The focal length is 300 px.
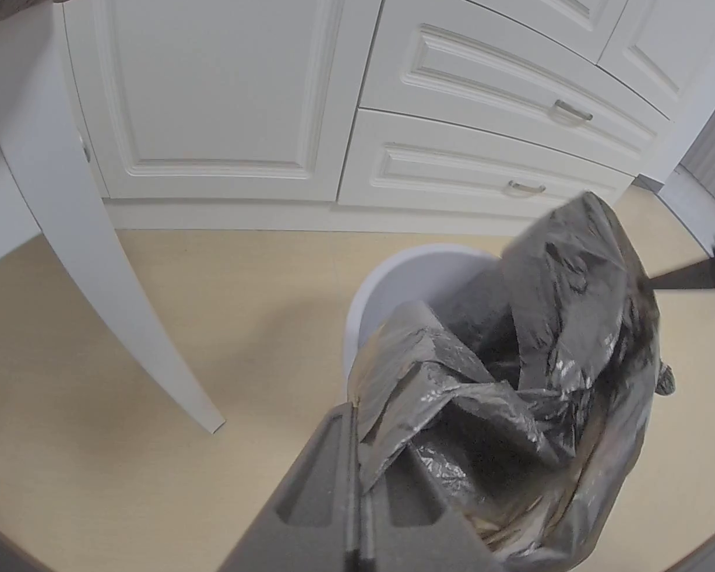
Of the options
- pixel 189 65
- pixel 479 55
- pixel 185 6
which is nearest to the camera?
pixel 185 6

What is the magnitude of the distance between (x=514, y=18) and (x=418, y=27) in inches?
5.83

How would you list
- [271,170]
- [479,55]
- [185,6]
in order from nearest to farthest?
1. [185,6]
2. [479,55]
3. [271,170]

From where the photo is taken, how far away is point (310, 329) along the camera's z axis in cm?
46.9

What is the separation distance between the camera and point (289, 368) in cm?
42.5

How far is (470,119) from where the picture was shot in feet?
1.40

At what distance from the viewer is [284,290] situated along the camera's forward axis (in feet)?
1.64

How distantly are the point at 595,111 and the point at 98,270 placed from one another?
738 mm

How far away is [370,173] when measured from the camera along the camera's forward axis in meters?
0.48

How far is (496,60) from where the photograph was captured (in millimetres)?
347

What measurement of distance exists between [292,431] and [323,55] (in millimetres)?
488

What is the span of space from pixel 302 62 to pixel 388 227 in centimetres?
36.7

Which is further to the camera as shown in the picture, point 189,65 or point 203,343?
point 203,343

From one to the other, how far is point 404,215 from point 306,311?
0.28 m

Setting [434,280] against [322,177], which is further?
[322,177]

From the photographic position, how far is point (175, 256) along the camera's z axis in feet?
1.58

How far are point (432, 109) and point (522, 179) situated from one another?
0.921ft

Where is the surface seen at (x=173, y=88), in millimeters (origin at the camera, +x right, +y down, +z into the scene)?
(-244, -252, 307)

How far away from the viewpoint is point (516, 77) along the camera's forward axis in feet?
1.21

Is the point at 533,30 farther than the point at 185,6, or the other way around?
the point at 533,30

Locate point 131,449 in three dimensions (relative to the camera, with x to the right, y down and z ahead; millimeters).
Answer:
(-283, 214, 304)

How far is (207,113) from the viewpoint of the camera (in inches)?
13.68

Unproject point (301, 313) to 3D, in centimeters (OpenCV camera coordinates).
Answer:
(-9.0, 4.4, 48.2)
